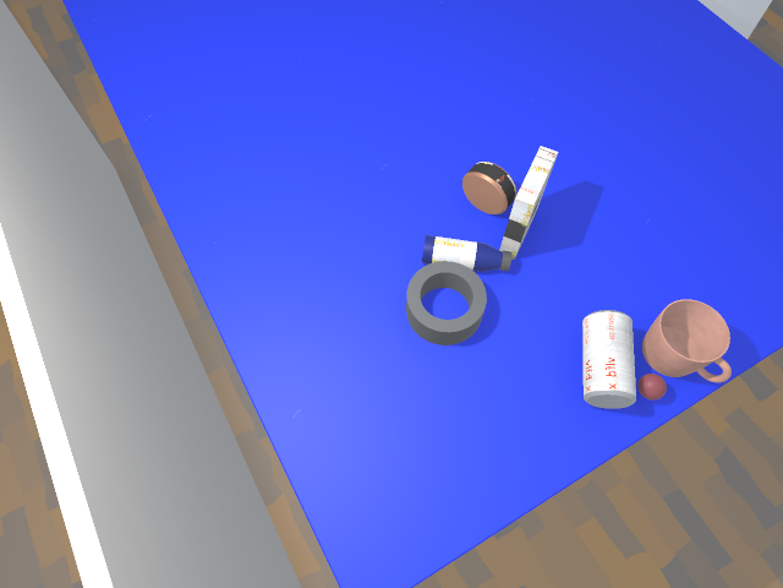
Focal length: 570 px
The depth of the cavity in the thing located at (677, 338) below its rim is 2.9 inches.
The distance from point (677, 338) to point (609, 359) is 5.9 inches.
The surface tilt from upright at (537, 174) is 90 degrees.
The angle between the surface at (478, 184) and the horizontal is 89 degrees.
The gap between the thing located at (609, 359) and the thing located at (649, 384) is 0.6 inches.
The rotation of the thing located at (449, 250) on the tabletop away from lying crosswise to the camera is 10 degrees.
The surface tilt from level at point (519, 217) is 90 degrees.
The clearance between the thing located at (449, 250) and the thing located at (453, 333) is 0.4 inches.
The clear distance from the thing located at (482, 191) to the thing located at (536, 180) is 0.4 inches.
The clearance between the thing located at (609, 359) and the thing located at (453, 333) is 5.5 inches.
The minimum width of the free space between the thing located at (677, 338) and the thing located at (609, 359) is 0.9 inches.
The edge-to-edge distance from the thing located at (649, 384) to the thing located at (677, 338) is 0.5 inches.
